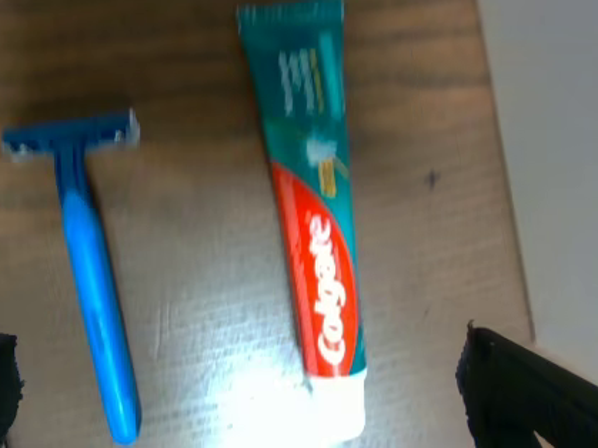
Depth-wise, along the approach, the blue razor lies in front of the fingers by 6.6 cm.
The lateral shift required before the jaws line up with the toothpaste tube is 2.0 cm to the right.
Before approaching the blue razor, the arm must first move 5.1 cm to the left and 2.3 cm up.
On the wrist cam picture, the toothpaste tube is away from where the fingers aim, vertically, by 5.3 cm up.
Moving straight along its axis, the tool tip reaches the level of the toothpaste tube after 8.3 cm.
